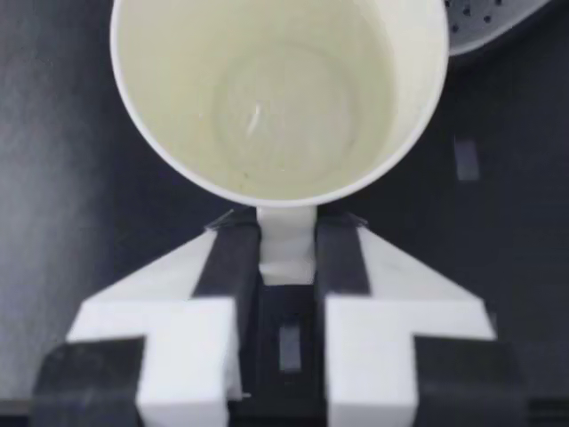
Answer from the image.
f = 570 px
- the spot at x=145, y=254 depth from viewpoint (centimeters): 27.6
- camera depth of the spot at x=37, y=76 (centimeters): 29.1
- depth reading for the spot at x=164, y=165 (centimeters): 28.0
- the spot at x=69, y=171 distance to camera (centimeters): 28.3
